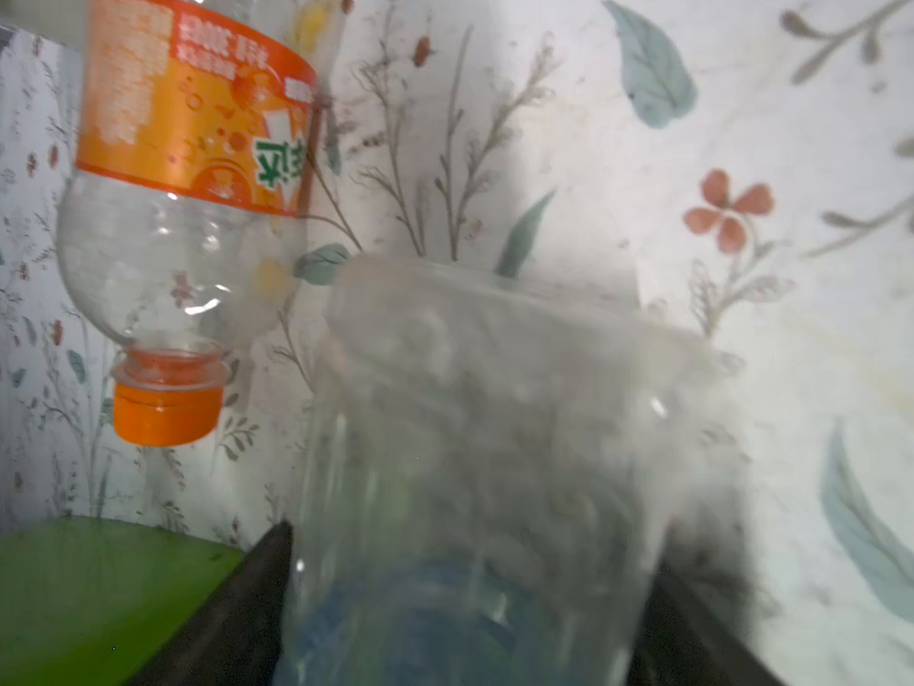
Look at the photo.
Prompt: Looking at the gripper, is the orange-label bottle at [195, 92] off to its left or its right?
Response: left

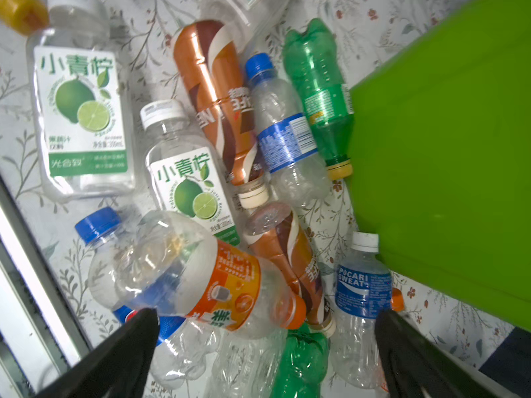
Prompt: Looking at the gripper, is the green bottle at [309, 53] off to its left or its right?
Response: right

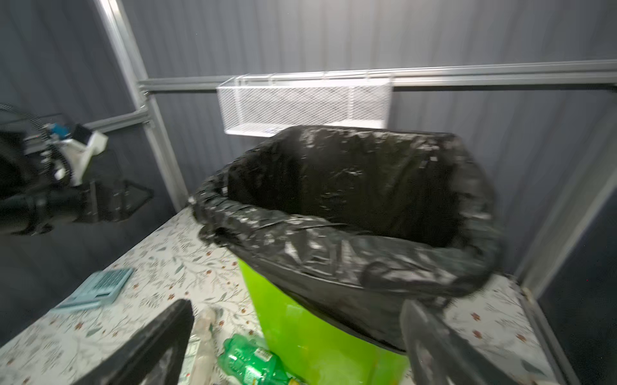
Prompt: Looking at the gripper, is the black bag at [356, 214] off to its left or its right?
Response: right

